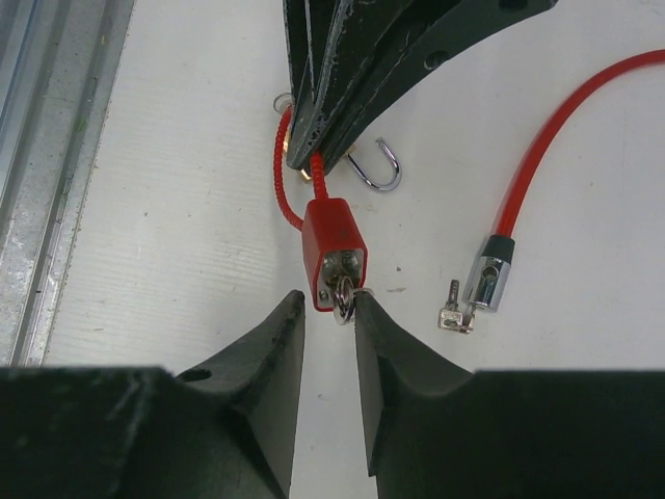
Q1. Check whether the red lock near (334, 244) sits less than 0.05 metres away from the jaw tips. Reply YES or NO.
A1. YES

